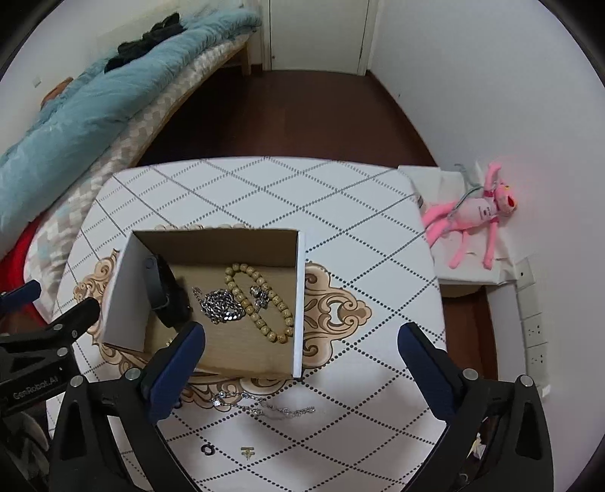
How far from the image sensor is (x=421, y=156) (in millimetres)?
1021

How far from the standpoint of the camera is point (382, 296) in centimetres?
24.4

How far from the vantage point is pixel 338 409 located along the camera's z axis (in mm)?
189

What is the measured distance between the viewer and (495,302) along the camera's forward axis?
569 millimetres

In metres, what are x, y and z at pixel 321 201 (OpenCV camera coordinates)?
(0.027, -0.073, 0.300)

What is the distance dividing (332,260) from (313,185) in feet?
0.380

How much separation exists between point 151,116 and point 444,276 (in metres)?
0.898

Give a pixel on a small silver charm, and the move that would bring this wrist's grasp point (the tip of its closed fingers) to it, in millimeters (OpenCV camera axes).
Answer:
(259,293), offset (-44, 0, 105)

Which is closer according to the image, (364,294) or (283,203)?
(364,294)

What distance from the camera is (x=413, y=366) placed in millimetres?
83

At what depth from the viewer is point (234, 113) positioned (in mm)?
1171

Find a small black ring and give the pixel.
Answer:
[207,449]

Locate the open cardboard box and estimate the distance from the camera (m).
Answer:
(298, 302), 0.166 m

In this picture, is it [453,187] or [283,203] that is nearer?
[283,203]

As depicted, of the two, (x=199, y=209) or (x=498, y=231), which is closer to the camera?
(x=199, y=209)

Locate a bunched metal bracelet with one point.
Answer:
(221,304)

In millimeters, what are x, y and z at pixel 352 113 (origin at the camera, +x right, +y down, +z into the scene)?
(318, -881, 1214)

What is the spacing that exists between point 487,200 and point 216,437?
2.641ft

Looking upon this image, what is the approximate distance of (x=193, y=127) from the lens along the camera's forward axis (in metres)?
1.106

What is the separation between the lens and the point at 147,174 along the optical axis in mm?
324

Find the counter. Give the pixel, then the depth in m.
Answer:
(340, 196), 0.305 m

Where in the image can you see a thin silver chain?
[264, 405]

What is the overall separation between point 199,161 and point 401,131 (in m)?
1.278
